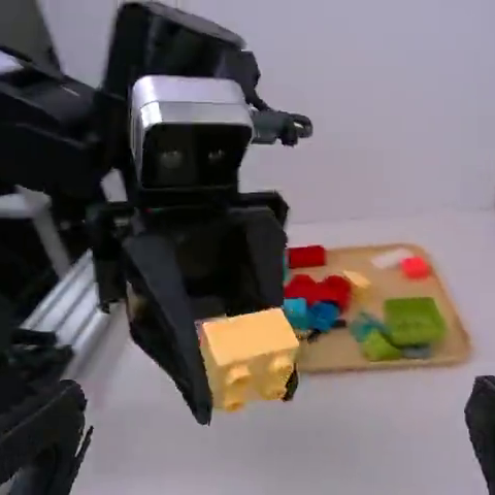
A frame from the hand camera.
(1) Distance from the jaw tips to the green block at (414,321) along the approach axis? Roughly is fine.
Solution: Measured along the approach axis, the fingertips are short of the green block at (414,321) by 0.34 meters.
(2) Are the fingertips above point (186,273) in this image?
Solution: No.
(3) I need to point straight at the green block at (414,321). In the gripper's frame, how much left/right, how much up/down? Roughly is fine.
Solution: In the end effector's frame, pointing the fingers straight at the green block at (414,321) calls for a shift of 0.17 meters to the right and 0.22 meters down.
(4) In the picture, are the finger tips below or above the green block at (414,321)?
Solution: The finger tips appear below the green block at (414,321) in the picture.
